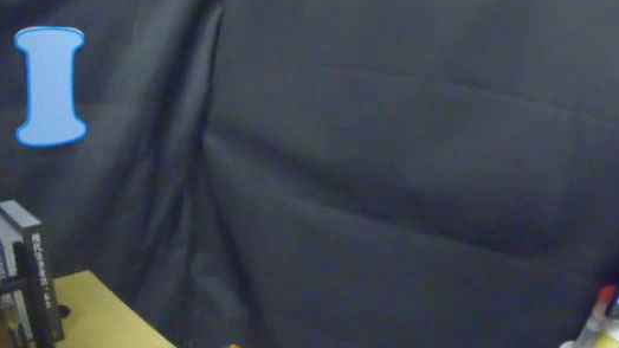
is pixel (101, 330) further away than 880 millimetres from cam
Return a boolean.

False

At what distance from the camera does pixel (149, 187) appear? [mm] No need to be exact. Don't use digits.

Eight hundred ninety-nine millimetres

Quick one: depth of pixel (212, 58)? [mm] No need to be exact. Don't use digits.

Nine hundred seventy-four millimetres

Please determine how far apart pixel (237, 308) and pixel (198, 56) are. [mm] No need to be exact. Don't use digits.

Eight hundred sixteen millimetres

